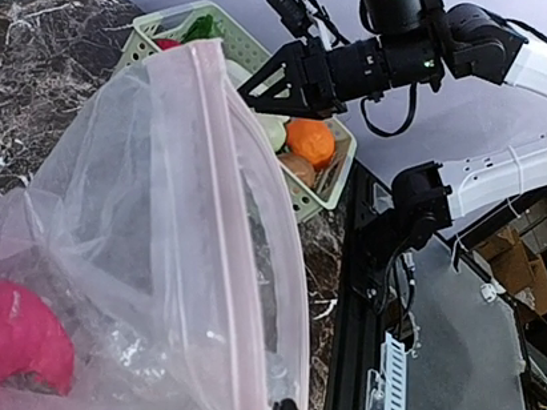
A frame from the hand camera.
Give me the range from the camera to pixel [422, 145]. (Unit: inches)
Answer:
Around 30.7 in.
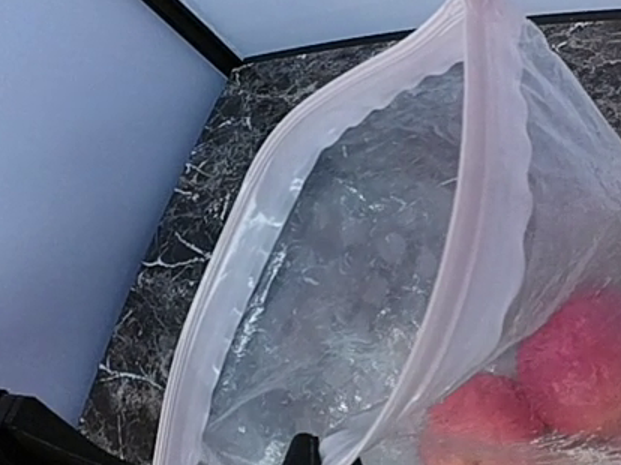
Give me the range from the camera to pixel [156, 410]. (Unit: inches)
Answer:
Around 22.5 in.
